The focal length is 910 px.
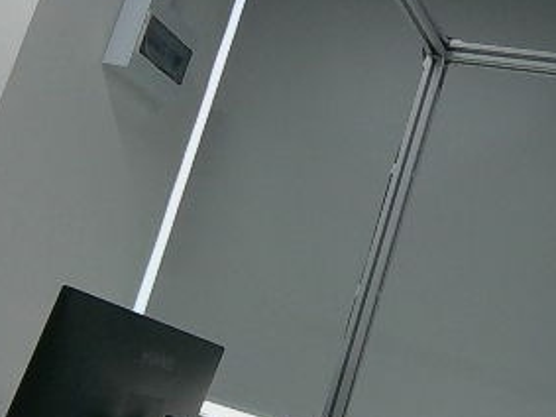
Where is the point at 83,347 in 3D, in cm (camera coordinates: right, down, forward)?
(-21.8, 15.6, 104.6)

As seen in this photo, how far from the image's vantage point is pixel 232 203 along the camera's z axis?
3.04 meters

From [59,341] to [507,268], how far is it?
72.15 inches

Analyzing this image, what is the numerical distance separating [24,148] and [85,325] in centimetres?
147.6

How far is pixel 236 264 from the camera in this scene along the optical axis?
2.97 meters

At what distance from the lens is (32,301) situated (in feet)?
8.41

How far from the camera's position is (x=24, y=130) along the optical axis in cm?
240.8

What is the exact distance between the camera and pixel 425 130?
1488 millimetres

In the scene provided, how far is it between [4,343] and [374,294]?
4.547 feet

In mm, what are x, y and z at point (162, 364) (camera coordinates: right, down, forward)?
(-155, 211, 1243)

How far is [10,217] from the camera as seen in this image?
7.955ft

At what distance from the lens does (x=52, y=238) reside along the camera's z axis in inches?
101.68

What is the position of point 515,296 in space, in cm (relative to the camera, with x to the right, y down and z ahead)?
(68.2, 25.1, 256.7)

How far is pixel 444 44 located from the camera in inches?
59.87

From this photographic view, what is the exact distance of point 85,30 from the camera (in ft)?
8.36
